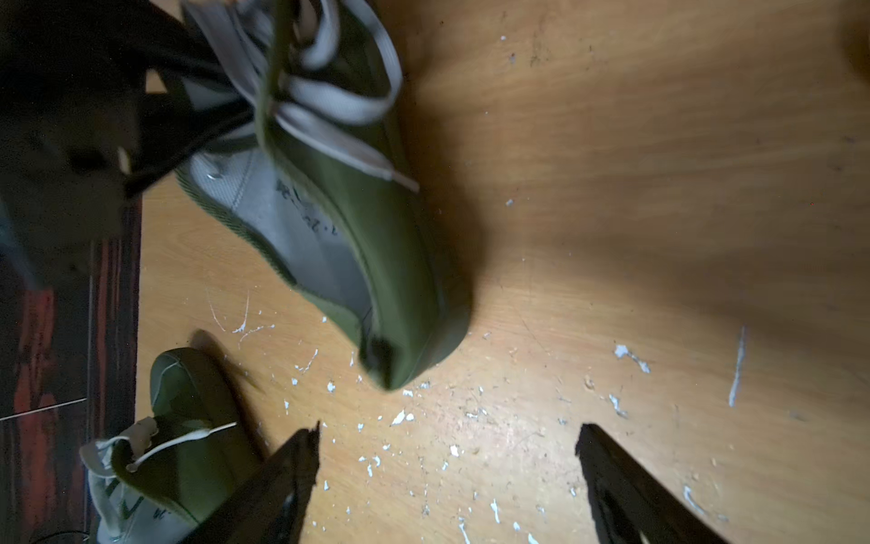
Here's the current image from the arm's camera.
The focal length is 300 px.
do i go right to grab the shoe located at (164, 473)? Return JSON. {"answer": false}
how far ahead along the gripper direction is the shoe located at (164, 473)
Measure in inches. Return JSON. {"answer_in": 3.8}
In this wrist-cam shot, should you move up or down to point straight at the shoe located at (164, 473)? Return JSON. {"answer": "down"}
